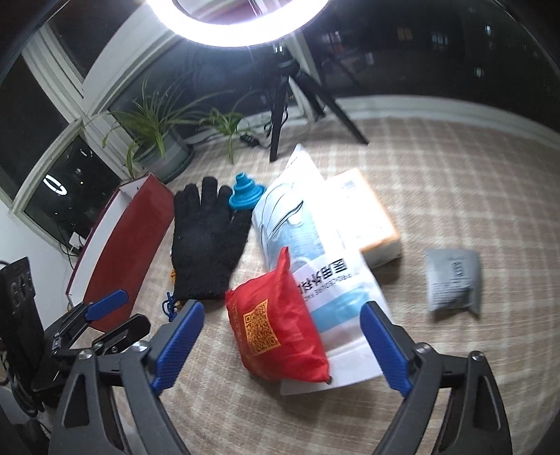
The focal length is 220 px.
Out of the red pouch at (276, 325) and the spot at (315, 259), which is closer in? -> red pouch
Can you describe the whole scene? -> A table with a checked cloth stands by dark windows, holding several packets, a glove and a small blue object. Potted greenery and a black tripod are towards the back, with a bright ring light above. Gripper jaws with blue pads reach in from the bottom of the view.
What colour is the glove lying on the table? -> The glove is black.
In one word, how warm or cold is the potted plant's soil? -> Unknown
Can you estimate how far the small grey packet at (453, 284) is from the spot at (315, 259), in inches? -> 5.6
Distance from camera to the spot at pixel (203, 267) minus distance to the spot at pixel (296, 197): what is it, in inches? -> 1.8
The small grey packet at (453, 284) is it farther from camera than the spot at pixel (318, 100)? Yes or no? -> No.
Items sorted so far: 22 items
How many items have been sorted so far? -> So far, 22 items have been sorted.
